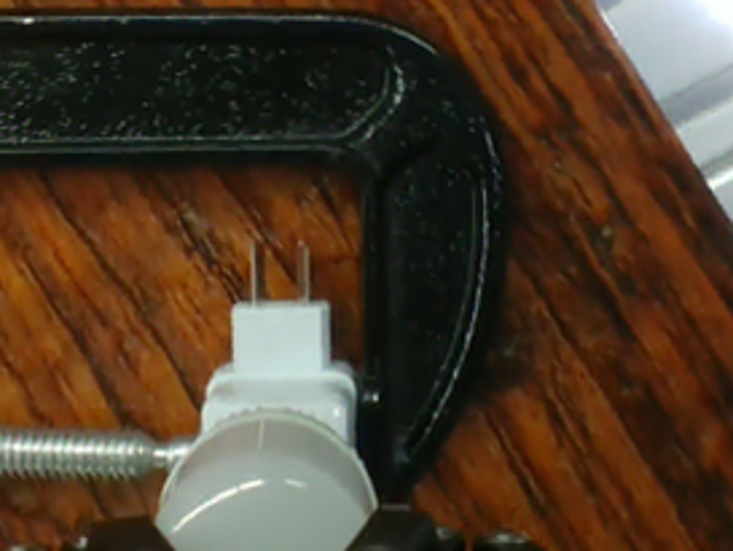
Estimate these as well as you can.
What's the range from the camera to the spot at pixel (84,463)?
Around 13.6 inches.
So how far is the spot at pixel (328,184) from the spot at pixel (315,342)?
Around 1.8 inches.
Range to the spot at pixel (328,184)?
Around 13.8 inches.
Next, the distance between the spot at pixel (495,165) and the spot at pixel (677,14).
Around 2.7 inches.
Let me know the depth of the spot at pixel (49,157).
Around 13.5 inches.
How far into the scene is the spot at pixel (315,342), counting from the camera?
Around 13.4 inches.
